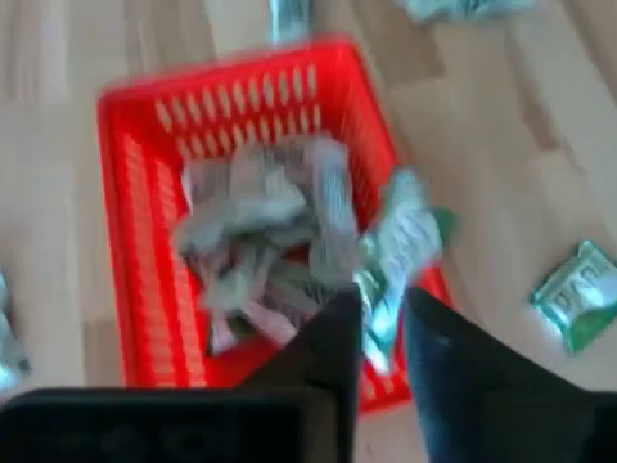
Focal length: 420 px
Going by depth from the camera, is the spot at (106, 233) the nearer one relative to the spot at (311, 257)?

no

Is the spot at (581, 220) more than 100 mm from where the picture was taken?

yes

Roughly how far is the spot at (106, 233) from the spot at (581, 220) in the actual scene (millimetres)?

247

Is the separation between the spot at (612, 335) and the camera under 350 mm?

yes

Could you estimate how far the spot at (355, 112) is from the camera (millimetres)?

192

quick q: the spot at (568, 336) farther from cam than the spot at (544, 419)?

yes

If I drew a straight line from the spot at (311, 257) to the spot at (355, 112), how long would it be (millimetres)?

70

